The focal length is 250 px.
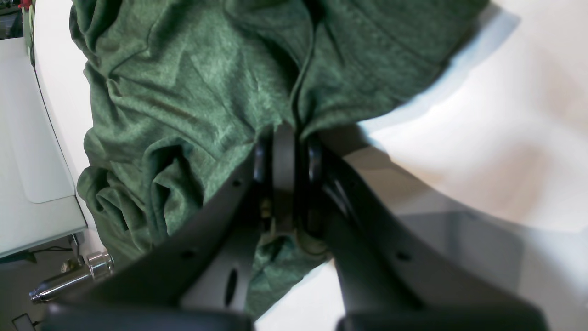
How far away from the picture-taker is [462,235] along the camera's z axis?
0.092 meters

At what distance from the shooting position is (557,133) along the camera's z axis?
0.070 m

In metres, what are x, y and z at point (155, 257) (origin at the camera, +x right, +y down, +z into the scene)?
(-0.032, 0.021, 0.057)

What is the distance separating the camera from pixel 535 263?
0.262 feet

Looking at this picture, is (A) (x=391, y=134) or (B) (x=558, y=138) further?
(A) (x=391, y=134)

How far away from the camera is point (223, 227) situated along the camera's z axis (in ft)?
0.218

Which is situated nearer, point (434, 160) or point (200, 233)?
point (200, 233)

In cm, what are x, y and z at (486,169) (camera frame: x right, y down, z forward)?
(6.4, 0.1, 8.3)

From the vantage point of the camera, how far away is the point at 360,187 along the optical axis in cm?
8.1

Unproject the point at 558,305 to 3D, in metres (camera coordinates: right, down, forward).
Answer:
(0.084, 0.045, 0.078)

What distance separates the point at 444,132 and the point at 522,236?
0.041 metres

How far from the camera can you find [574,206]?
7.1 cm

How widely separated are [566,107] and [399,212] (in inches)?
2.36

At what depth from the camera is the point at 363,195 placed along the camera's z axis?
0.255 feet

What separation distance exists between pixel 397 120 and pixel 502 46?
36mm

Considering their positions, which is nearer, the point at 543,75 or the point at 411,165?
the point at 543,75

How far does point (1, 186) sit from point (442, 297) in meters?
0.954

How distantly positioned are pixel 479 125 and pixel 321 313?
12.8cm

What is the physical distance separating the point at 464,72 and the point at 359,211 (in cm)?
5.7

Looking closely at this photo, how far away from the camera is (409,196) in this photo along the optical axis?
101mm

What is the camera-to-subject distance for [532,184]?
0.076 meters
